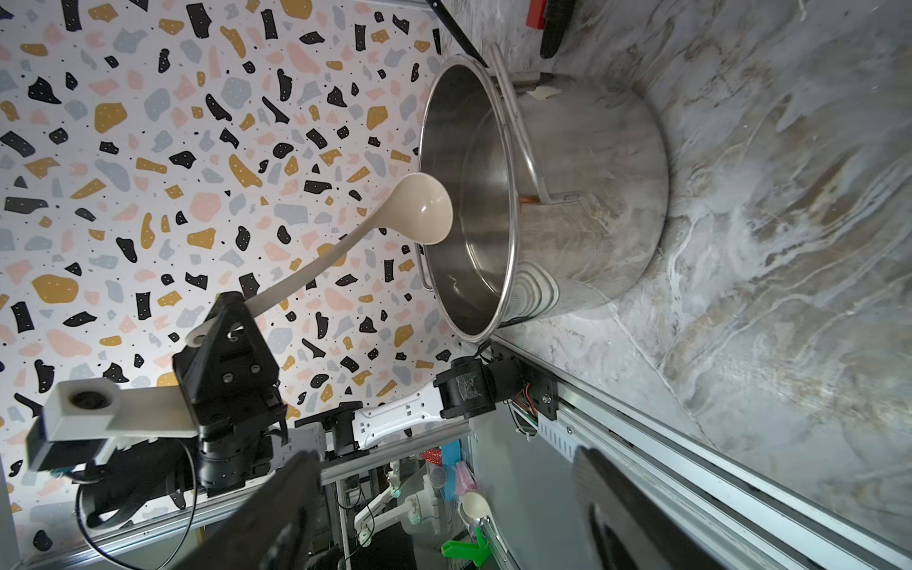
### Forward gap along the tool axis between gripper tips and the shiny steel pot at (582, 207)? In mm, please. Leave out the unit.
192

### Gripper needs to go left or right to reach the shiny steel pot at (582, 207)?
right

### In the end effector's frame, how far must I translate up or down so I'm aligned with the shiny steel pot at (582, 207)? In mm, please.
up: 24

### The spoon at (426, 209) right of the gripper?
no

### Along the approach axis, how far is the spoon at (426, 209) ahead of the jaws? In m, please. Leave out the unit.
0.283

